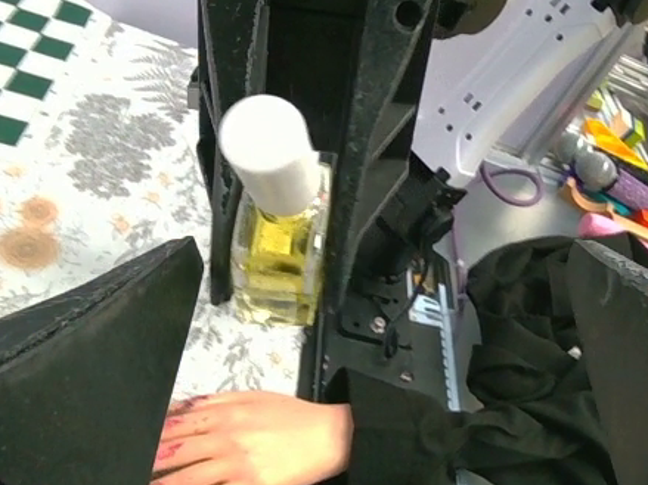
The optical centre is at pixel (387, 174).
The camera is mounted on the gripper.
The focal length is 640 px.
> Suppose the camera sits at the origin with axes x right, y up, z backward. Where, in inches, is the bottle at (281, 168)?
(-0.8, 0.0, -4.6)
